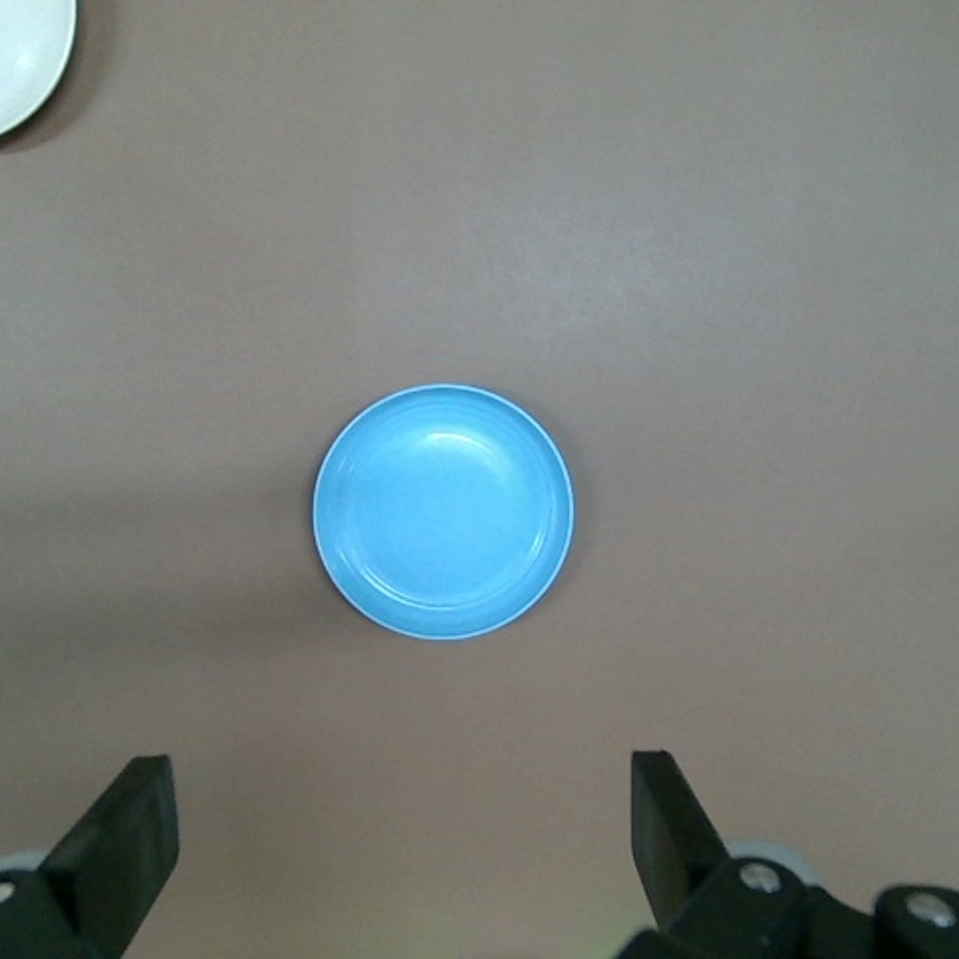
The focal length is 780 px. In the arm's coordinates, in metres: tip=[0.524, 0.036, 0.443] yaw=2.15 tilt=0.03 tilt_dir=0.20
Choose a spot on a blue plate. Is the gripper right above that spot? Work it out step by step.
Blue plate: at (444, 510)
Going straight down, the gripper lands at: (443, 476)
Gap right in the image ≈ 0.000 m
Gap up in the image ≈ -0.027 m
Image right, in the arm's axes = (cos(yaw), sin(yaw)) = (cos(2.15), sin(2.15)) = (-0.547, 0.837)
Image up, in the arm's axes = (-sin(yaw), cos(yaw)) = (-0.837, -0.547)
Move = gap right × image right + gap up × image up = 0.000 × (-0.547, 0.837) + (-0.027) × (-0.837, -0.547) = (0.023, 0.015) m
Target = tip + move = (0.524, 0.036) + (0.023, 0.015) = (0.547, 0.051) m
Distance to move = √(0.023² + 0.015²) = 0.027 m
Lined up (within 0.02 m)? 0.027 ≥ 0.02, so no
